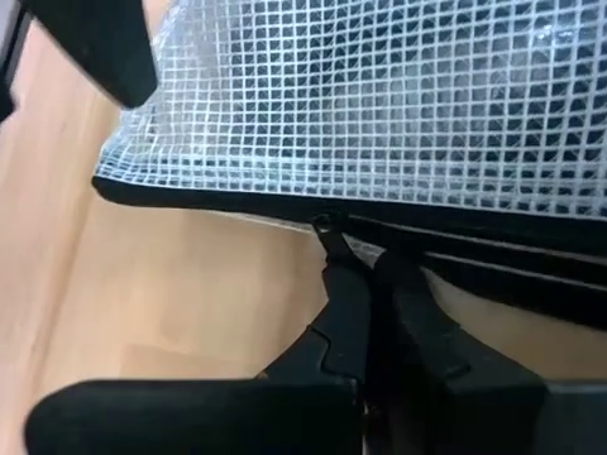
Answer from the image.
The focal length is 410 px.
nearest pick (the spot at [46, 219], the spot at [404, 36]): The spot at [404, 36]
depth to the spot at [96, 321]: 13 centimeters
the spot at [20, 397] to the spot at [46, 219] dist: 6 centimeters
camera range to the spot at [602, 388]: 3 centimeters
